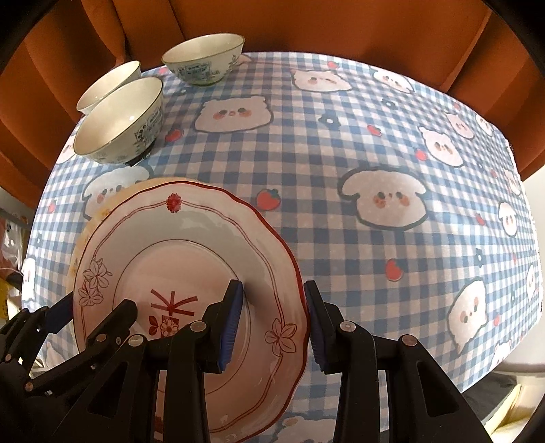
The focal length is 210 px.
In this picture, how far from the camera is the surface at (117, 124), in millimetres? 192 millimetres
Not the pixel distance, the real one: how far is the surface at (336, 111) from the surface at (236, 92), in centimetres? 14.4 centimetres
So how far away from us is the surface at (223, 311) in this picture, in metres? 0.086 metres
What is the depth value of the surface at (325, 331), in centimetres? 7.5 centimetres
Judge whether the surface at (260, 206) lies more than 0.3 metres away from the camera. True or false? False
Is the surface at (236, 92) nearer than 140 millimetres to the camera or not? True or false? False
